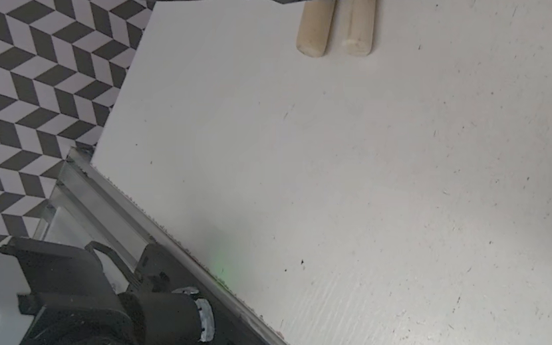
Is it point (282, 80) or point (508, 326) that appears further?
point (282, 80)

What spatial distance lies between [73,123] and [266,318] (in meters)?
0.373

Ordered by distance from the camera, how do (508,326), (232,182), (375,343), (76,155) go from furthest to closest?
(76,155) > (232,182) > (375,343) > (508,326)

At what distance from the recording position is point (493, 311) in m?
0.256

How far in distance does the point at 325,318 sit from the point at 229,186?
15.2 centimetres

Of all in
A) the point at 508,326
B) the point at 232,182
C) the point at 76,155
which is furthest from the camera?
the point at 76,155

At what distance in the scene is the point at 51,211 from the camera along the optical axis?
2.070 ft

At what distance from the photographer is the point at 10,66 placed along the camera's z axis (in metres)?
0.555

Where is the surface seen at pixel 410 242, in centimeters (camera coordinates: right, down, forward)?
(9.6, 4.6, 30.2)

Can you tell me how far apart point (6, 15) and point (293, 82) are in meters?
0.316

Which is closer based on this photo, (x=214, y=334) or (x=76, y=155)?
(x=214, y=334)

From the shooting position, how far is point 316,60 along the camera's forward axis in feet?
1.269

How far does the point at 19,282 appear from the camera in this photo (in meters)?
0.302

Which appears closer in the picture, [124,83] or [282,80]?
[282,80]

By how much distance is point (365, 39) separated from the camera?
34.5 centimetres

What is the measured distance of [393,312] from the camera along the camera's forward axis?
0.991 ft

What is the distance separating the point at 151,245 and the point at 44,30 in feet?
0.827

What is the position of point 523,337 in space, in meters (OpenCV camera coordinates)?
(0.149, 0.094, 0.243)

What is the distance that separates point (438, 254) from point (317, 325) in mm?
109

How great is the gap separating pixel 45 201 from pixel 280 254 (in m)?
0.391

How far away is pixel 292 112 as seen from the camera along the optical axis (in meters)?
0.395

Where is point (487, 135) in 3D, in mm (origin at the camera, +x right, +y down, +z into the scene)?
(143, -23, 277)

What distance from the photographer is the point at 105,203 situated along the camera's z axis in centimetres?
55.7
